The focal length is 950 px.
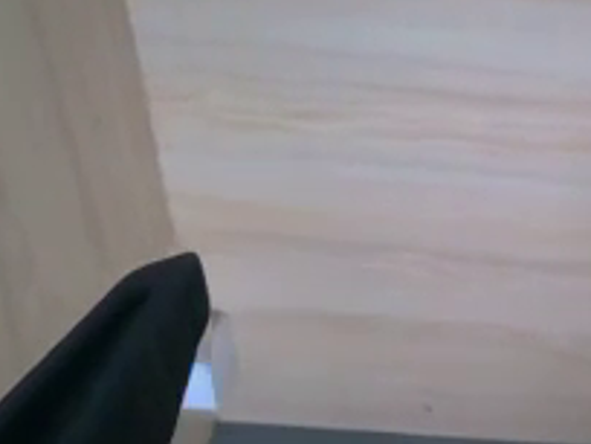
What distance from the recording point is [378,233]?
1055 mm

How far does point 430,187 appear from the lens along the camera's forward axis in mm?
1007

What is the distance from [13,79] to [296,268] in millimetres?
436

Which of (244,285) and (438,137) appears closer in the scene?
(438,137)

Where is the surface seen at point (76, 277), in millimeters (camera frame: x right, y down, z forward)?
(-174, 49, 855)

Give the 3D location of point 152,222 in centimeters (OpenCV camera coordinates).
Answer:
(-13.7, 0.4, 103.0)

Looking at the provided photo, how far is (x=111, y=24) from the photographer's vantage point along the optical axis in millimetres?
911

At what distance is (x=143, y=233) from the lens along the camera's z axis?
1.002 m

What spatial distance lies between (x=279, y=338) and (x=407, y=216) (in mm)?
245

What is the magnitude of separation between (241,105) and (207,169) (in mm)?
88

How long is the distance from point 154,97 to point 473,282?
1.246 ft

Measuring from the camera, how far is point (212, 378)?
113.8 cm

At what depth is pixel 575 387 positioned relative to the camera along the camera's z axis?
1.155 m

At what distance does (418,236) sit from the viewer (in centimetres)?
104.8

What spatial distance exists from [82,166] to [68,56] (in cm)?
8.8

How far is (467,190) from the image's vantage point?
3.283ft

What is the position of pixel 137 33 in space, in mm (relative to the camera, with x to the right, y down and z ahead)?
(-136, -166, 958)

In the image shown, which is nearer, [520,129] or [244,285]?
[520,129]

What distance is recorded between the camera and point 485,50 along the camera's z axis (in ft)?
2.952

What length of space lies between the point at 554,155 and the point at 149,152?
0.395 meters
